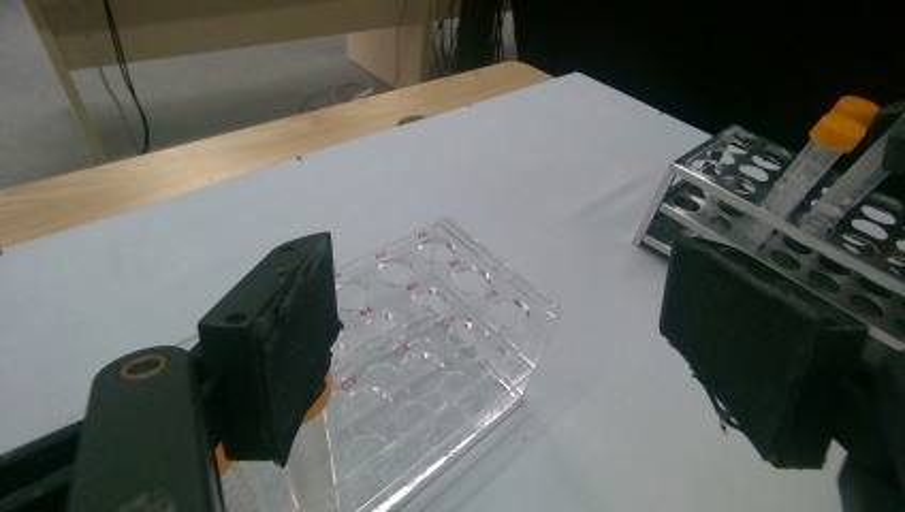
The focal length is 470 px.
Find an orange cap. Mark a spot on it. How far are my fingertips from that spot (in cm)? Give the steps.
Where the fingertips would meet: at (493, 264), depth ≈ 11.2 cm
Orange cap: at (837, 133), depth ≈ 23.7 cm
Ahead = object depth - fingertip depth = 23.7 - 11.2 = 12.5 cm
Right of the fingertips ≈ 18.9 cm
Down from the fingertips ≈ -6.6 cm
Distance = √(ahead² + right² + down²) = √(12.5² + 18.9² + (-6.6)²) = 23.6 cm
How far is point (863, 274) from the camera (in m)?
0.253
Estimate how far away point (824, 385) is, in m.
0.065
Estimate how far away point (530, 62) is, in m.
1.483
